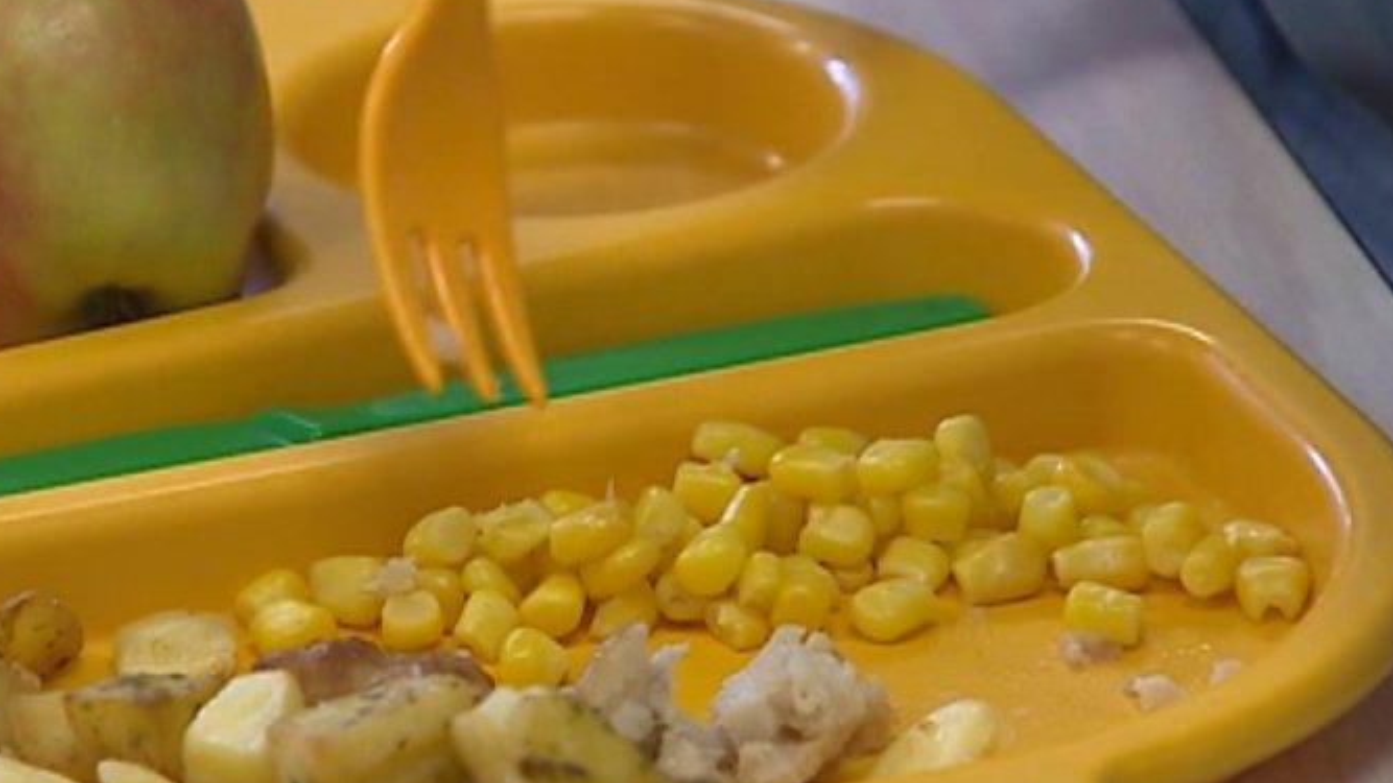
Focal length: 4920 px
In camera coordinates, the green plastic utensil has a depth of 70 cm.
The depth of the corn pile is 69 cm.
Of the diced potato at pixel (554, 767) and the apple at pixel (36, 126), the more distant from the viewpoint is the apple.
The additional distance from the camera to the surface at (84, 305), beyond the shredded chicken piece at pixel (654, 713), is 10 cm.
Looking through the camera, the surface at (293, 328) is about 71 cm away.
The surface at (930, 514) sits 68 cm from the camera.
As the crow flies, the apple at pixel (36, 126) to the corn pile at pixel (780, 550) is 12 cm.
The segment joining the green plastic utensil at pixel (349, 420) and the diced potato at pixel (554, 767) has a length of 12 cm.
